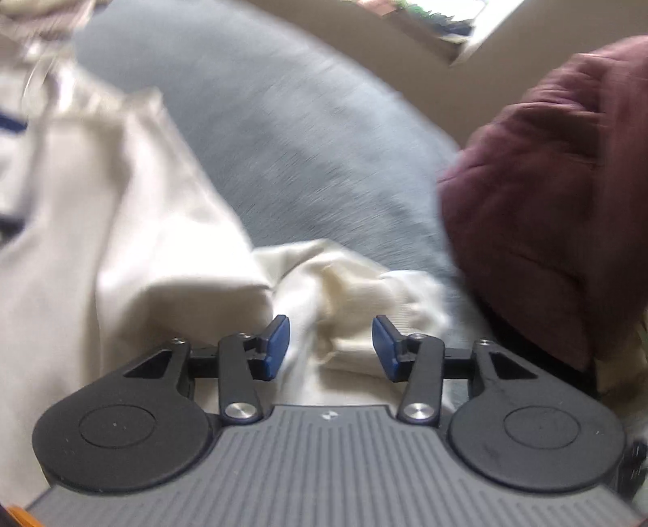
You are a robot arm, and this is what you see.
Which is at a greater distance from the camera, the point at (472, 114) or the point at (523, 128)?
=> Farther: the point at (472, 114)
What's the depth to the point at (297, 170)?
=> About 0.287 metres.
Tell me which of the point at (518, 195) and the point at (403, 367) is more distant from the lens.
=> I think the point at (518, 195).
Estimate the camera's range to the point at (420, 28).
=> Roughly 1.039 metres.
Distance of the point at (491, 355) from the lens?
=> Its depth is about 0.079 metres.
